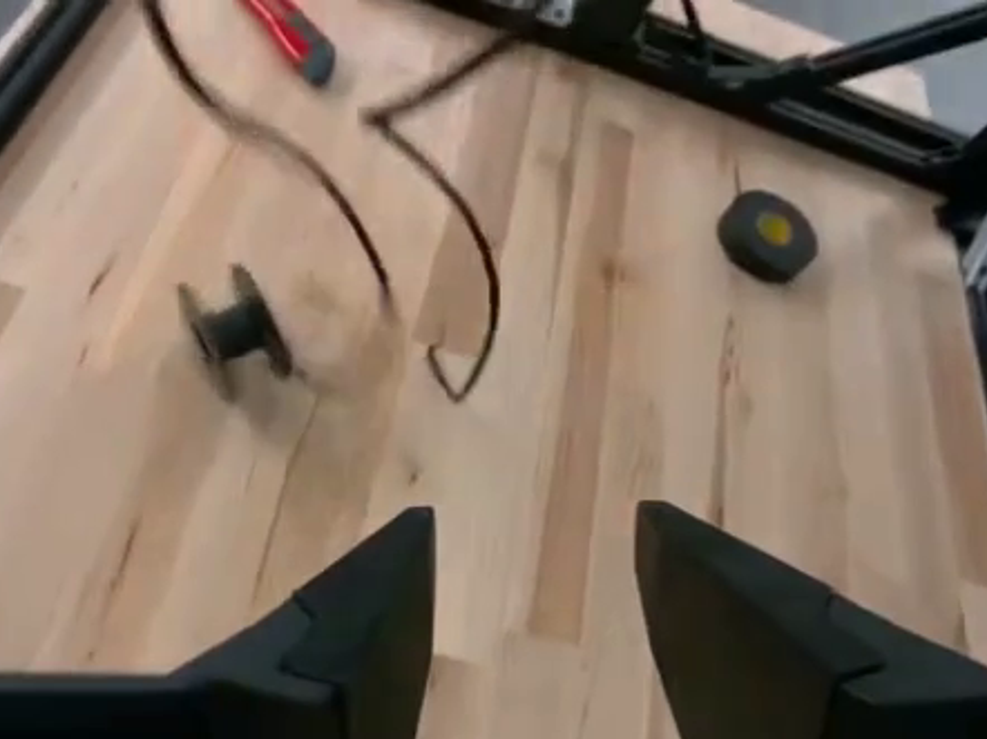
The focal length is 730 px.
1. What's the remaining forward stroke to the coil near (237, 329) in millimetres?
Approximately 282 millimetres
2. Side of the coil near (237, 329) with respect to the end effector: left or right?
Left
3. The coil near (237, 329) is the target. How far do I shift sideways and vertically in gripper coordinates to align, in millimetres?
135 millimetres to the left and 37 millimetres down
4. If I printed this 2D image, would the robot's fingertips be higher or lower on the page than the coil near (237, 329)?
Lower
